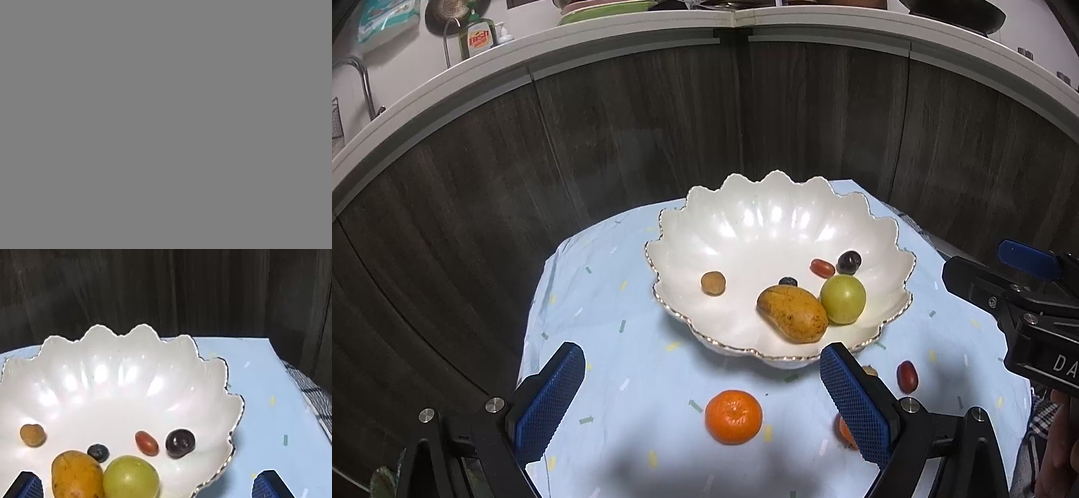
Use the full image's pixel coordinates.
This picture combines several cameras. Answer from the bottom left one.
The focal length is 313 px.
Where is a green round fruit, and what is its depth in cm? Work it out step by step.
Position in the image: (131, 484)
Edge pixels: (103, 484), (160, 484)
Size in the image = 160 - 103 = 57 px
Real size ≈ 4.8 cm
Distance from the camera = focal length * real size / size in the image = 313 * 4.8 / 57 = 26.4 cm
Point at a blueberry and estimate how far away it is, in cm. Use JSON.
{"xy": [98, 452], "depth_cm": 30.8}
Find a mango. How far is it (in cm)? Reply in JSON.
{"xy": [77, 484], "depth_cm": 24.9}
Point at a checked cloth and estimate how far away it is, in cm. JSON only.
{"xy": [320, 405], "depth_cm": 34.5}
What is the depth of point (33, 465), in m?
0.311
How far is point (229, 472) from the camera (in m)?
0.292
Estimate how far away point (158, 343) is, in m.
0.382
